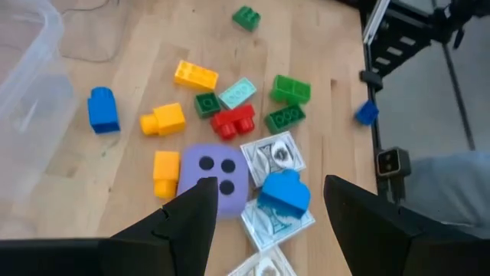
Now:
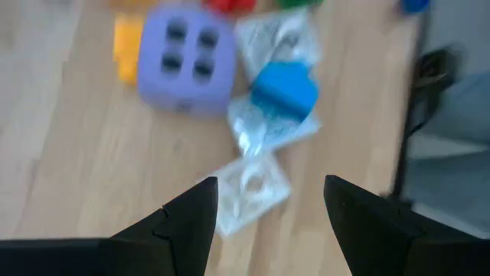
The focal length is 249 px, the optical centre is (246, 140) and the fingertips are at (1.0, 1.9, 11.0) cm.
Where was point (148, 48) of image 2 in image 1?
[186, 177]
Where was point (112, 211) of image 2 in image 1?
out of view
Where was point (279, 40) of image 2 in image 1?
[272, 156]
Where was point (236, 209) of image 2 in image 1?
out of view
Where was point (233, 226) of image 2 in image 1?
out of view
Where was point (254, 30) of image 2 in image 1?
[253, 151]
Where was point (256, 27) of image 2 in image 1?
[254, 149]
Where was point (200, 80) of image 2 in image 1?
[225, 196]
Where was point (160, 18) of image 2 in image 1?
[194, 155]
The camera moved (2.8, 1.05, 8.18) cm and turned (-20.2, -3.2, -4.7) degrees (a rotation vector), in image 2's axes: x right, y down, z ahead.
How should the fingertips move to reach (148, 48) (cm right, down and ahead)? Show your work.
Same point in image 1: (186, 177)
Lens distortion: small
Corrected for the turn = (186, 177) rotated by (20.2, 3.2, 4.7) degrees = (201, 84)
Parallax in x = 201 - 148 = 53 px
Pixels from centre = 201 - 246 = -45 px
Depth = (focal length * move right - pixels from centre * move ahead) / parallax = (249 * 2.8 - (-45) * 8.18) / 53 = (697.2 - (-368.1)) / 53 = 1065.3 / 53 = 20.1 cm
Right of the camera = (x - centre x) * depth / focal length = (148 - 246) * 20.1 / 249 = -7.9 cm
Down from the camera = (y - centre y) * depth / focal length = (48 - 140) * 20.1 / 249 = -7.4 cm
Offset = (right, down, depth) - fingertips = (-7.9, -7.4, 20.1) - (1.0, 1.9, 11.0) = (-8.9, -9.3, 9.1) cm
If I closed now, would that point be between the fingertips? no
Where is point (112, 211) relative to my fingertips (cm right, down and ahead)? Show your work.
Same point in image 1: out of view, so can't triangulate
Depth by eye ≈ 25.3 cm
Right of the camera ≈ -13.8 cm
Down from the camera ≈ 7.3 cm
Offset = (right, down, depth) - fingertips = (-13.8, 7.3, 25.3) - (1.0, 1.9, 11.0) = (-14.8, 5.4, 14.3) cm
If I closed now, would that point be between the fingertips? no
